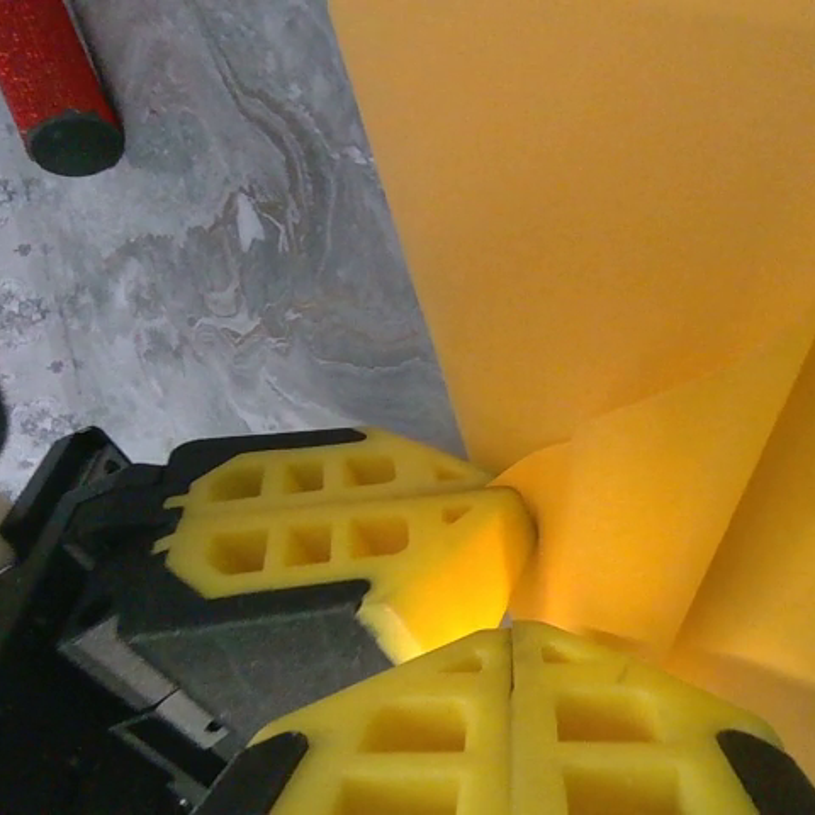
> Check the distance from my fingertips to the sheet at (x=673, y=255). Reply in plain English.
The straight-line distance between the gripper tips and the sheet at (x=673, y=255) is 6 cm.
